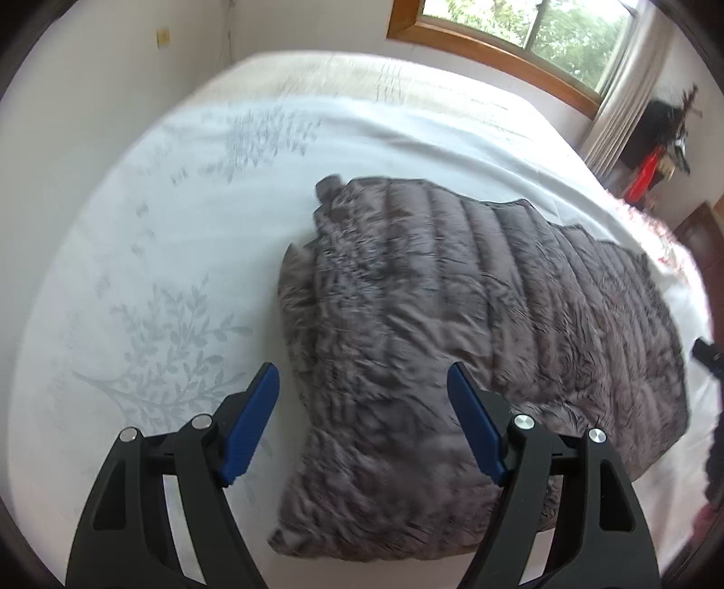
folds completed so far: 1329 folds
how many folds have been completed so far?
1329 folds have been completed so far.
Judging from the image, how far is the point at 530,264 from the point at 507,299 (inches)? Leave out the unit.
2.2
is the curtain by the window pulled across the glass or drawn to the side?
drawn to the side
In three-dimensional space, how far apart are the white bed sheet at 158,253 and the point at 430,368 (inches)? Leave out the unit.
10.6
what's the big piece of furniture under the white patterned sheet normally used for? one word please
sleeping
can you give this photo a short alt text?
grey quilted fabric on a white bed
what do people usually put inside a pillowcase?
a pillow
